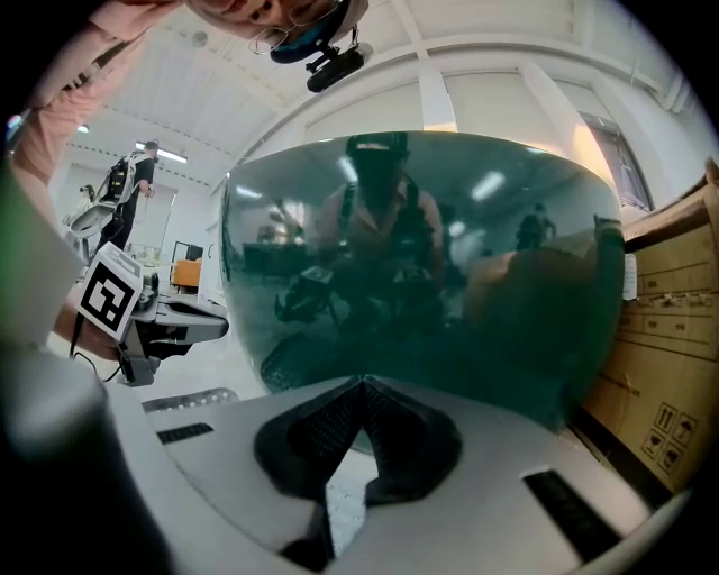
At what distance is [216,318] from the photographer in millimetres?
211

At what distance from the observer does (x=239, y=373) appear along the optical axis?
49.4 centimetres

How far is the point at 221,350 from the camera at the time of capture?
621mm
